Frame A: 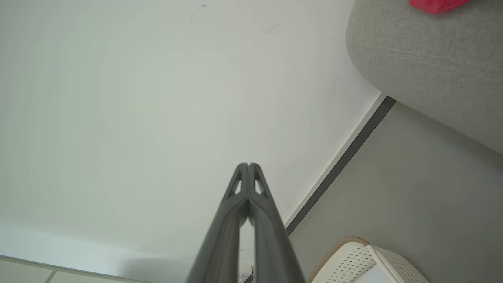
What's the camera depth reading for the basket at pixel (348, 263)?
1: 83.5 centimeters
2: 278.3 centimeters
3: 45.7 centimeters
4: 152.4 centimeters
3: 45.7 centimeters

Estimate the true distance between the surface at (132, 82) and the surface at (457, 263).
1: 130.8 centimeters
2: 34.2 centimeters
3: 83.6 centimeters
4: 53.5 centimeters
3: 83.6 centimeters

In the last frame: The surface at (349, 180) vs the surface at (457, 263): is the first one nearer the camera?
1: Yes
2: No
2: No

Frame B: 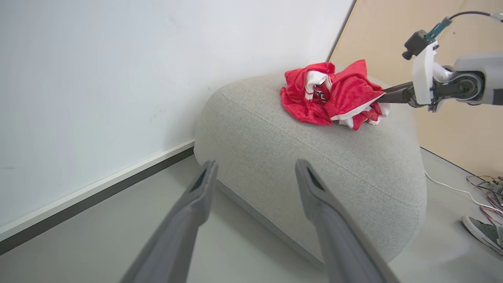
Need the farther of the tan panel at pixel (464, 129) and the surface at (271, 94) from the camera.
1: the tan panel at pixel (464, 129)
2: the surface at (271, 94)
1: the tan panel at pixel (464, 129)

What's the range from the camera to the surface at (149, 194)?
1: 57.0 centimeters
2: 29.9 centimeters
1: 57.0 centimeters

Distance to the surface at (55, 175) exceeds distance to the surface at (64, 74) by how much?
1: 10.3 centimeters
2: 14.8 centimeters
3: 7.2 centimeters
3: 7.2 centimeters

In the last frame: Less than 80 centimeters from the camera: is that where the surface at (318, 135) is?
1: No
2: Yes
2: Yes

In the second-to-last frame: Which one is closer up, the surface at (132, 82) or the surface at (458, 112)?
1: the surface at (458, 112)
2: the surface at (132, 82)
1: the surface at (458, 112)

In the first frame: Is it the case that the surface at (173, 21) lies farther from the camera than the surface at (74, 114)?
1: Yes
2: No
2: No

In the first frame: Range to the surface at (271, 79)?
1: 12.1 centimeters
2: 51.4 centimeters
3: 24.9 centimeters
2: 51.4 centimeters

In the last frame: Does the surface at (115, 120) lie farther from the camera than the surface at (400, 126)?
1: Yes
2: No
2: No

